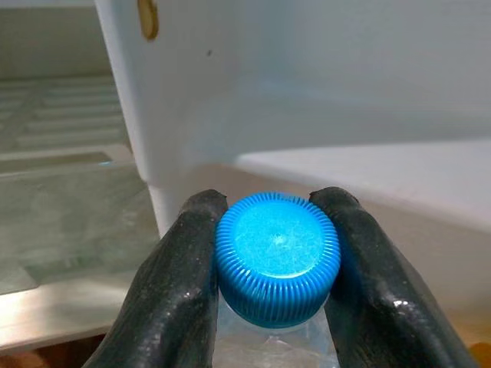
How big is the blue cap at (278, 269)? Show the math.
Real size ≈ 3.3 cm
Opposite edges: (278, 193), (278, 327)
Size in pixels = 327 - 193 = 134 px
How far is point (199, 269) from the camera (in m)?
0.061
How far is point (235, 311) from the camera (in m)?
0.072
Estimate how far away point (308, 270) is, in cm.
6.7
